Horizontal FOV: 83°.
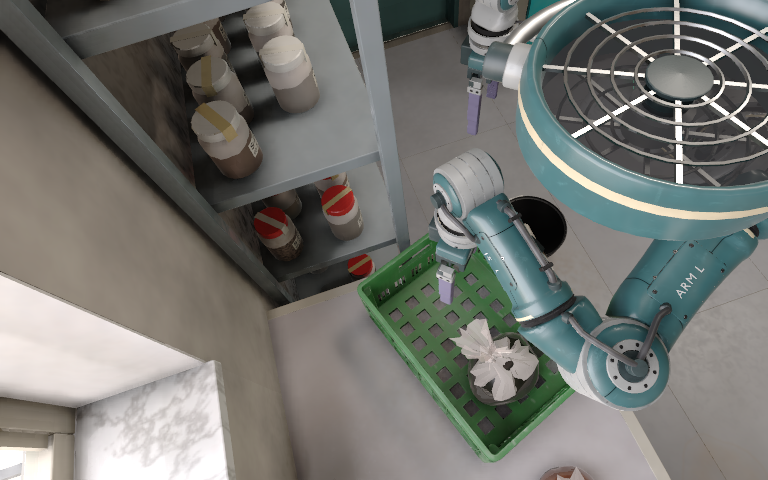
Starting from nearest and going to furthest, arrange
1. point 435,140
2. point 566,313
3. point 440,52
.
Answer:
point 566,313 → point 435,140 → point 440,52

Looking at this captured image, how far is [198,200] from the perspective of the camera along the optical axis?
0.73 meters

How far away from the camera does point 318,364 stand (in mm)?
982

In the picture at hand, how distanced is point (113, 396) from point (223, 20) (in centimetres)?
85.0

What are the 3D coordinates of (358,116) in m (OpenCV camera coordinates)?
(-0.050, -0.240, 0.843)

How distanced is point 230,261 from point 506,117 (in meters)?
1.86

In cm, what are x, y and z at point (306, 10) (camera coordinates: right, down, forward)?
(-18.1, -53.7, 101.3)

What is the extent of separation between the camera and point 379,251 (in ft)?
4.88

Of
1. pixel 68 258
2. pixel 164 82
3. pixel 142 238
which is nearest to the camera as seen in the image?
pixel 68 258

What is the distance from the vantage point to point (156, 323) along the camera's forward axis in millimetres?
549

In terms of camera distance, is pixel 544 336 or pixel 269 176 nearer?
pixel 544 336

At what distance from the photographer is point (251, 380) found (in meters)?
0.81

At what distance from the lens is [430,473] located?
85.8 centimetres

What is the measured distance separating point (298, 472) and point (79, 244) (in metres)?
0.66

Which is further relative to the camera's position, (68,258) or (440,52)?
(440,52)

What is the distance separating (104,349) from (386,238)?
70.1 cm

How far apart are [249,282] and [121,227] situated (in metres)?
0.47

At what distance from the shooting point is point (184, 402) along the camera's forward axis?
24.64 inches

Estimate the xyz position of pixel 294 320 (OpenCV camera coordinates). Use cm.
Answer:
(-21.4, 19.3, 103.7)

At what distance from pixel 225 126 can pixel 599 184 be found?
58.6 cm

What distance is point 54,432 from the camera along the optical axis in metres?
0.59

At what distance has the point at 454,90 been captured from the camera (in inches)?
96.81

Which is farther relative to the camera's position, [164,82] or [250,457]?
[164,82]
